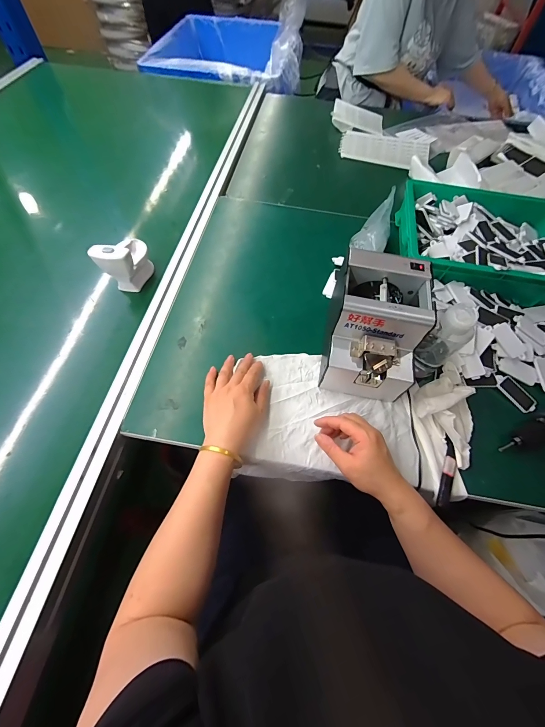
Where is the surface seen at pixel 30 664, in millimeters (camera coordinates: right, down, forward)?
(-272, 338, 328)

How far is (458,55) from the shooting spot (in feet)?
3.45

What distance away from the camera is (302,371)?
19.73 inches

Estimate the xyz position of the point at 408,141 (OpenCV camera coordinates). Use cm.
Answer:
(38.8, -63.3, 83.0)

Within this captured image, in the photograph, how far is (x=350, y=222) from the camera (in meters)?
0.68

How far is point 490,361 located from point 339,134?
2.516 feet

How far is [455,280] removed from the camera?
56.5 cm

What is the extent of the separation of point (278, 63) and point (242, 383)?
128.5cm

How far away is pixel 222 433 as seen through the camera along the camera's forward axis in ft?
1.32

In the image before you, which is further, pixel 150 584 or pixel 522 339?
pixel 522 339

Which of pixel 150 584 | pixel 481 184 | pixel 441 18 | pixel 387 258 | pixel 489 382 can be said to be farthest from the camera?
pixel 441 18

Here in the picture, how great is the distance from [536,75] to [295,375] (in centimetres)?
166.5

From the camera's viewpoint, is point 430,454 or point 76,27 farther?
point 76,27

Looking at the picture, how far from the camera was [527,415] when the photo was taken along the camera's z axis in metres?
0.47

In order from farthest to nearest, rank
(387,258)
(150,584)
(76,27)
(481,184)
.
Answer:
(76,27)
(481,184)
(387,258)
(150,584)

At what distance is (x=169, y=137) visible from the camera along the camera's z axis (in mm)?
1811

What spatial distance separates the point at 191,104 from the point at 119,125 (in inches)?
16.71

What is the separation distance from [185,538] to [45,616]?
0.632 feet

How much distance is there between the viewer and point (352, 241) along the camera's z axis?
0.63m

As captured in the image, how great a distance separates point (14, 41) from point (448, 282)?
1939 millimetres

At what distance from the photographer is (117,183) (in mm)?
1869

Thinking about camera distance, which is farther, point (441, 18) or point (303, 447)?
point (441, 18)

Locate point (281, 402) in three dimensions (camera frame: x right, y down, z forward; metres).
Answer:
(0.015, 0.063, 0.471)
